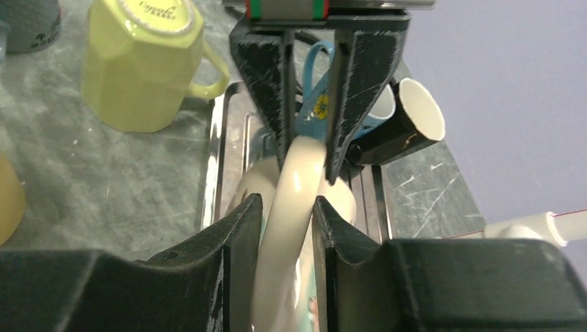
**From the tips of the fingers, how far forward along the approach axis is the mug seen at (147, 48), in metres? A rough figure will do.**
0.10

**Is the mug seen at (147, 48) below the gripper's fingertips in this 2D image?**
no

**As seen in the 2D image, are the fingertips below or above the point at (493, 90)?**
below

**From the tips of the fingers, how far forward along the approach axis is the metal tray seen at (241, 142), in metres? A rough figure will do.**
0.15

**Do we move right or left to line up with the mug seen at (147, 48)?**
left

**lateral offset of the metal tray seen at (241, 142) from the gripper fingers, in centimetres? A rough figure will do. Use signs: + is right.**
-6

